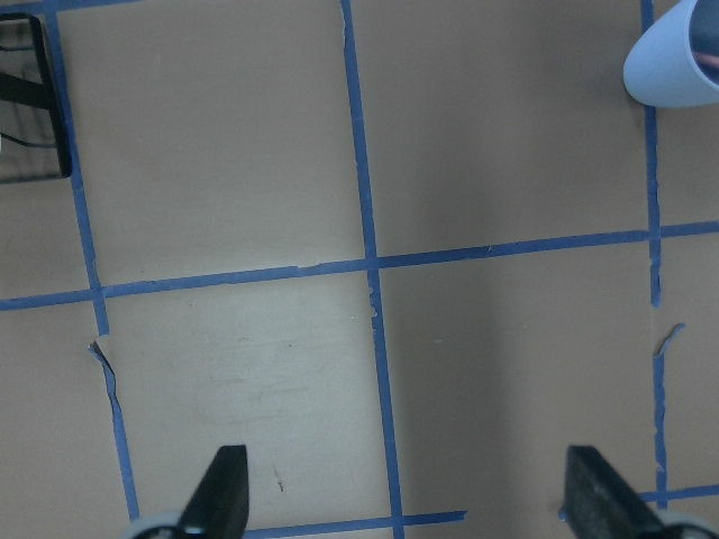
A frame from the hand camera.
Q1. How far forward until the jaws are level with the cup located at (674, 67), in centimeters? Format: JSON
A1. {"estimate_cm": 20.3}

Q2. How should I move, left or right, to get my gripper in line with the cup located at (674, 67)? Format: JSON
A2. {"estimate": "right"}

